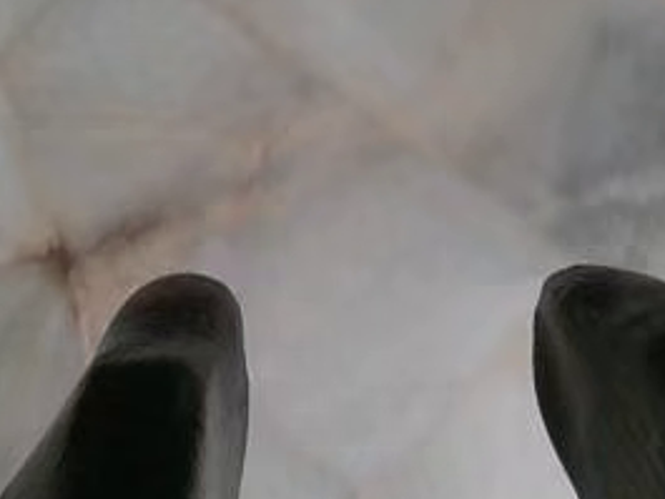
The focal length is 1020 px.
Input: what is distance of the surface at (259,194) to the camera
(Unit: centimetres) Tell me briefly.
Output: The camera sees the surface at (259,194) at a depth of 70.5 centimetres.
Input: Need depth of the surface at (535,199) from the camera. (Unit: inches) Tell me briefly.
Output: In this image, the depth of the surface at (535,199) is roughly 29.0 inches.
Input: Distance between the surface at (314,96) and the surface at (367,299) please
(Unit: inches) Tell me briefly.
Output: The real-world distance between the surface at (314,96) and the surface at (367,299) is approximately 6.0 inches.
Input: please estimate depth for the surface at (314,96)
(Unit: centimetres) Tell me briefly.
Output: Relative to the camera, the surface at (314,96) sits at a depth of 72.9 centimetres.
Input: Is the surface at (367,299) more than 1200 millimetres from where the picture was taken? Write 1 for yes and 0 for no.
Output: 0
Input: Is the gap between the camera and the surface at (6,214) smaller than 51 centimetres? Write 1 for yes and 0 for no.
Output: 0
